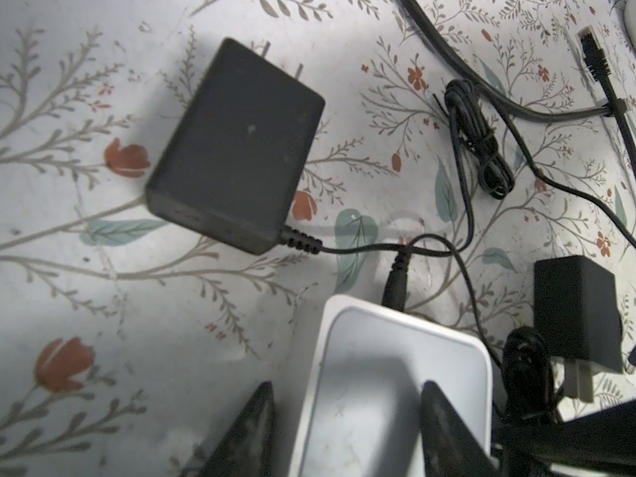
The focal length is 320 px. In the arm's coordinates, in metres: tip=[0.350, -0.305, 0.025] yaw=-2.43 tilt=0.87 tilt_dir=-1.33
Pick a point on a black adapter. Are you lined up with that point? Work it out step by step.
Black adapter: pixel (223, 182)
Going straight down, the gripper lands at: (343, 403)
Offset right in the image ≈ -0.042 m
Offset up in the image ≈ 0.054 m
Image right, in the arm's axes = (cos(yaw), sin(yaw)) = (cos(-2.43), sin(-2.43)) = (-0.757, -0.653)
Image up, in the arm's axes = (-sin(yaw), cos(yaw)) = (0.653, -0.757)
Move = offset right · image right + offset up · image up = -0.042 · (-0.757, -0.653) + 0.054 · (0.653, -0.757) = (0.067, -0.013) m
Target = tip + move = (0.350, -0.305) + (0.067, -0.013) = (0.417, -0.318) m
Distance to move = √(0.067² + (-0.013)²) = 0.068 m
Lined up (within 0.02 m)? 0.068 ≥ 0.02, so no
